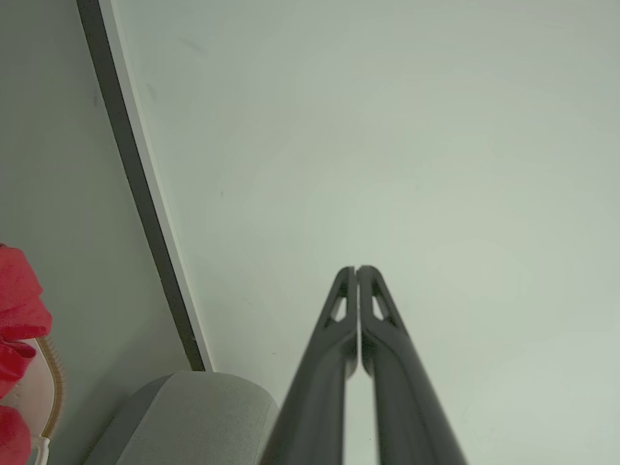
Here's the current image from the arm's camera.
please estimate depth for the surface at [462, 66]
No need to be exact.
58 cm.
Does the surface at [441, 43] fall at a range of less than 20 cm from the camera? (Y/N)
N.
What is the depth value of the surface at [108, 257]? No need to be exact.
72 cm.
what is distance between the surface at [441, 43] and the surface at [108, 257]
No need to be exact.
76 cm.
